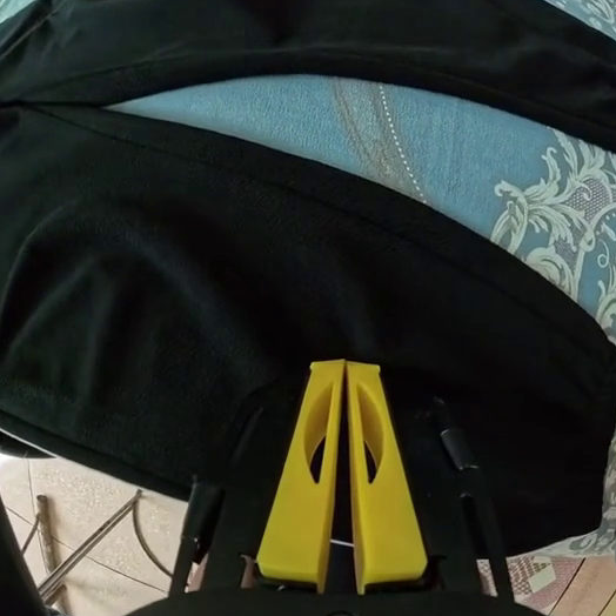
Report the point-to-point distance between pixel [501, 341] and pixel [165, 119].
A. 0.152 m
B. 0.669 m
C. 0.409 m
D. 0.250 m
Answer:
D.
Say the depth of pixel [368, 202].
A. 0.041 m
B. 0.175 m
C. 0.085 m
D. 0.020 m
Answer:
B.
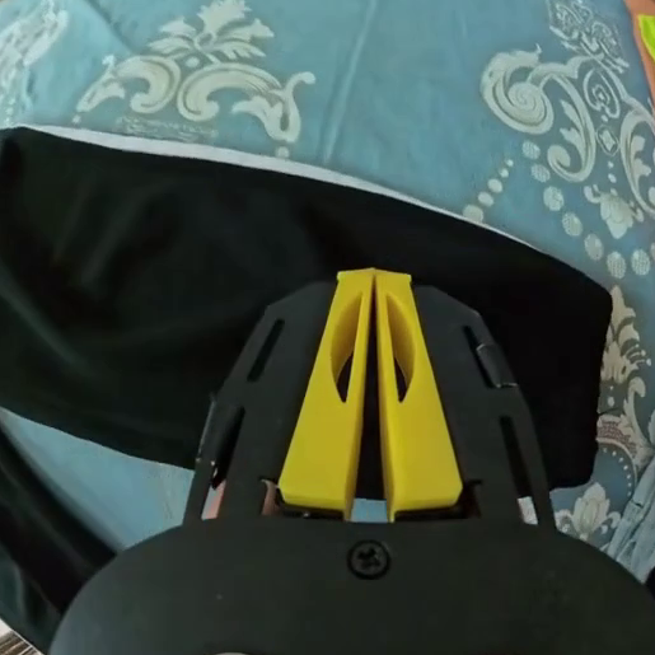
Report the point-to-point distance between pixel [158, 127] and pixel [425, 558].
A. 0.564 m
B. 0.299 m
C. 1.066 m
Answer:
B.
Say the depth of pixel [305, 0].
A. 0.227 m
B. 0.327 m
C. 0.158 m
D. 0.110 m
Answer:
A.
